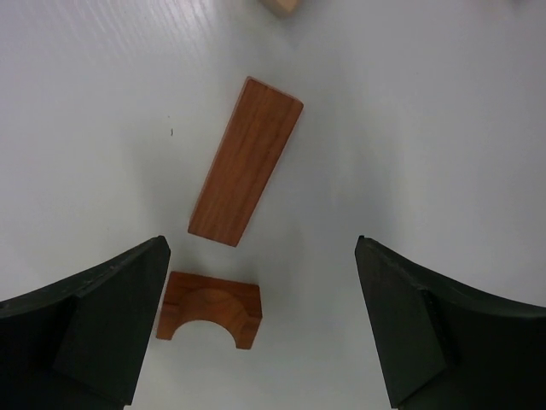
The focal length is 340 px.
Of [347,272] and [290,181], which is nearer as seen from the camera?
[290,181]

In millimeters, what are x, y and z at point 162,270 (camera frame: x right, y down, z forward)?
(-48, 27, 140)

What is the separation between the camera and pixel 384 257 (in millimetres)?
115

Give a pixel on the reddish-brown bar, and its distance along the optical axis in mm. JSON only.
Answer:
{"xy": [246, 173], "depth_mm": 176}

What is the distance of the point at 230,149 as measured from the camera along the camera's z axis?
16.9 cm

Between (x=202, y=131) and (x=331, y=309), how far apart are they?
0.156 m

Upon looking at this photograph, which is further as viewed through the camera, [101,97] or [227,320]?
[227,320]

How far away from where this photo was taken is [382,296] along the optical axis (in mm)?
114

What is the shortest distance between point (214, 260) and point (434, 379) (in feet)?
0.514

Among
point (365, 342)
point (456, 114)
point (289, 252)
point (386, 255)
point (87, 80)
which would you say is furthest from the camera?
point (365, 342)

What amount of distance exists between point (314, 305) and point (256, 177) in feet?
0.376

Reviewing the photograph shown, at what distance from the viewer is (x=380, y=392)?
298mm

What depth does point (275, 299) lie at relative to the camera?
0.235 meters

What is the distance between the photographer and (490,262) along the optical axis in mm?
241

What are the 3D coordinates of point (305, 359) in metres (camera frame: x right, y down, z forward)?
(0.024, 0.123, 0.267)

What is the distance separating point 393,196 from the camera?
20.7 centimetres

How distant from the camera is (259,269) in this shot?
0.222 meters

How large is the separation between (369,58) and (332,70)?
0.020m
